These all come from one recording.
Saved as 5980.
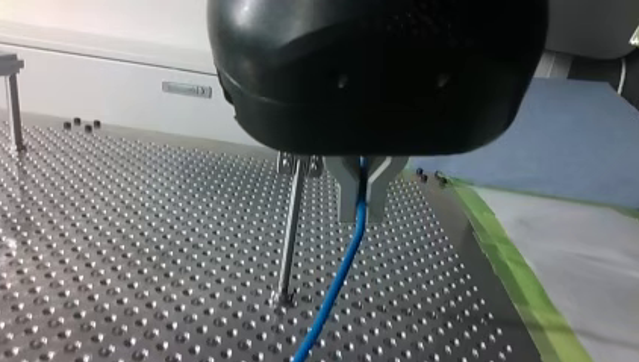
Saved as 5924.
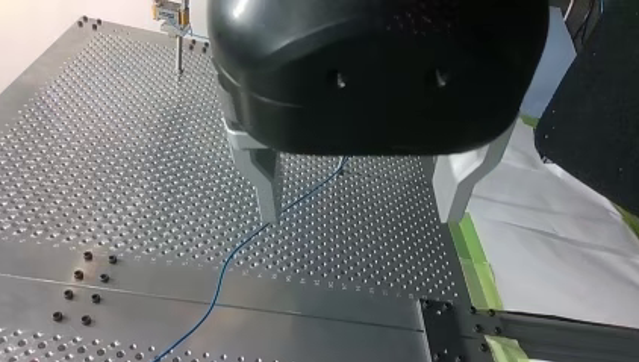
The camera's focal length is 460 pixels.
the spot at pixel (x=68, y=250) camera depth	0.587 m
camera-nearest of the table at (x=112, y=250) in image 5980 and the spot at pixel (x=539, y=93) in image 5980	the table at (x=112, y=250) in image 5980
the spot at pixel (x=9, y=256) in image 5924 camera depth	0.560 m
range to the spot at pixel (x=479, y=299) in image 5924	0.679 m
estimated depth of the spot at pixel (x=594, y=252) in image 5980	0.555 m
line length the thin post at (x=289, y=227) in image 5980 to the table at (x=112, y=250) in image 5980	0.161 m
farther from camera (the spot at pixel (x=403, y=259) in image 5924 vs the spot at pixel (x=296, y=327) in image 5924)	the spot at pixel (x=403, y=259) in image 5924
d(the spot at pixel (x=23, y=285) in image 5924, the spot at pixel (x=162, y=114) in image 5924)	0.405 m
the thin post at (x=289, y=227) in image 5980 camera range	0.331 m
